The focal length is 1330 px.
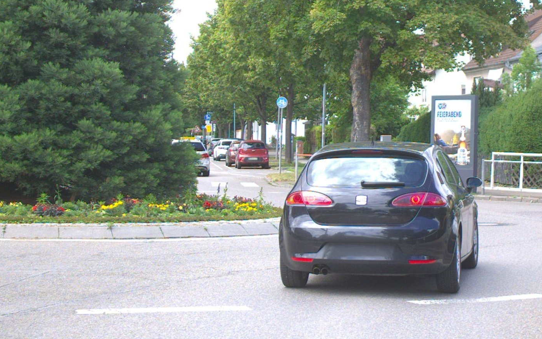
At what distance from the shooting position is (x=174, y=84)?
927 inches

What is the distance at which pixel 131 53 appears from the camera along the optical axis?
23312mm

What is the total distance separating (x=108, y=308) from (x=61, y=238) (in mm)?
7702

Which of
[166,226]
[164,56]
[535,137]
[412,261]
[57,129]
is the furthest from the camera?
[535,137]

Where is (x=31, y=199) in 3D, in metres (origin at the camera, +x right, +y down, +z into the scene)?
(-4.13, 0.51, 23.02)

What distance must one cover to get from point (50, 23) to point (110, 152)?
7.76ft

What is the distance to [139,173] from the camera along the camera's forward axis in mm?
22763

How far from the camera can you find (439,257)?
1180 centimetres

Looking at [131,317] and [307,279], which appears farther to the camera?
[307,279]

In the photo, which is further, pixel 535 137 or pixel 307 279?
pixel 535 137

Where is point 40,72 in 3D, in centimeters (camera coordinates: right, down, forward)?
(-393, -164, 2266)

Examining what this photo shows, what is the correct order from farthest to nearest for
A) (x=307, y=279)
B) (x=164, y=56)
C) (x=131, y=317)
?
(x=164, y=56) → (x=307, y=279) → (x=131, y=317)

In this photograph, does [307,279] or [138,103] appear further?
[138,103]

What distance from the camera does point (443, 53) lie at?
42407 millimetres

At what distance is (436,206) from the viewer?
11.8 metres

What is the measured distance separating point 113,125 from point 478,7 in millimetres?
24725

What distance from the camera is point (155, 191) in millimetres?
22746

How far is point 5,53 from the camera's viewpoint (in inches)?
869

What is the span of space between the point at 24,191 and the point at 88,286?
10918 millimetres

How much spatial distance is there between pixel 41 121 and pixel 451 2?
24575 millimetres

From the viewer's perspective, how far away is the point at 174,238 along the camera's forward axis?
774 inches

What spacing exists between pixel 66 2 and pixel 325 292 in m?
10.9

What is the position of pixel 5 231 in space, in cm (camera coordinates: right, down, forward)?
(-380, 88, 1908)
